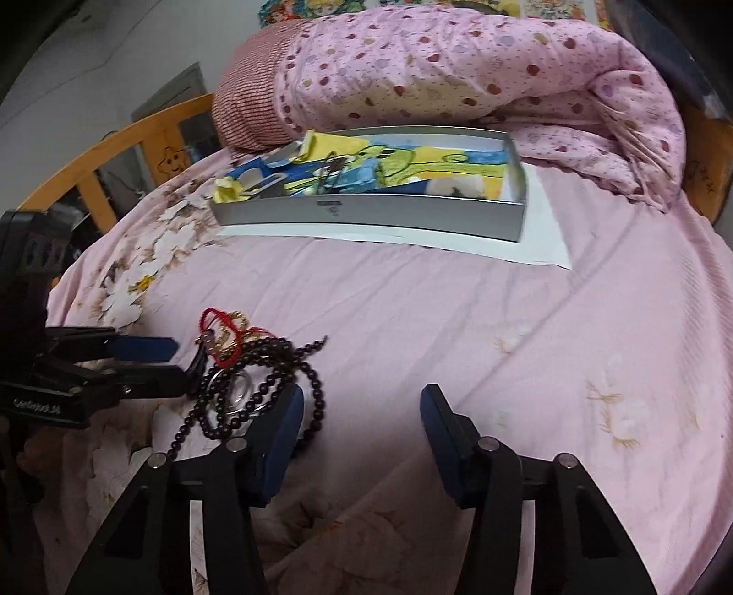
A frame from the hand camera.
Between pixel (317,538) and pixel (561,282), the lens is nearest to pixel (317,538).
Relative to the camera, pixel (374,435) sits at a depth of 0.12 m.
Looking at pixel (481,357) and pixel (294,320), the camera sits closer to pixel (481,357).
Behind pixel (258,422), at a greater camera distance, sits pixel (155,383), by 0.03 m.
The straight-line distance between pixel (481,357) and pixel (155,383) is 0.17 m.
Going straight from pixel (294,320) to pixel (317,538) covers 0.13 m.
